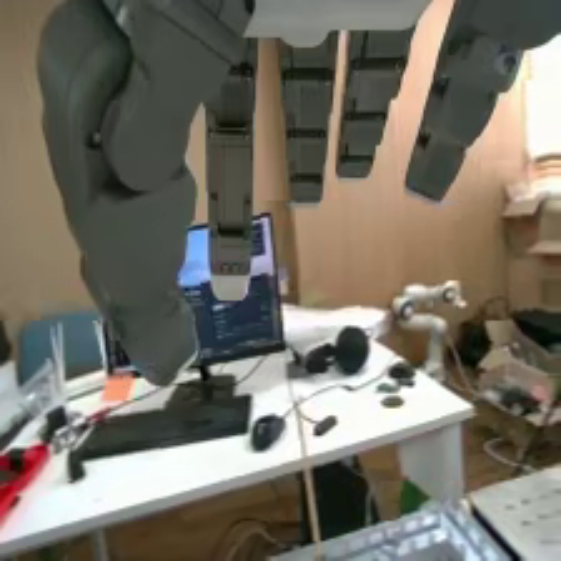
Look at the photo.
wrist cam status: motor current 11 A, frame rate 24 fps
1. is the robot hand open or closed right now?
It's open, with the fingers extended and spread apart.
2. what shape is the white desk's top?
It's a long rectangle.
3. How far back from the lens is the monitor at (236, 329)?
Around 1.04 meters.
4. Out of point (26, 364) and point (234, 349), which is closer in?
Point (234, 349).
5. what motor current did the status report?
11 A
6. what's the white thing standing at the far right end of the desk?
a small robot arm
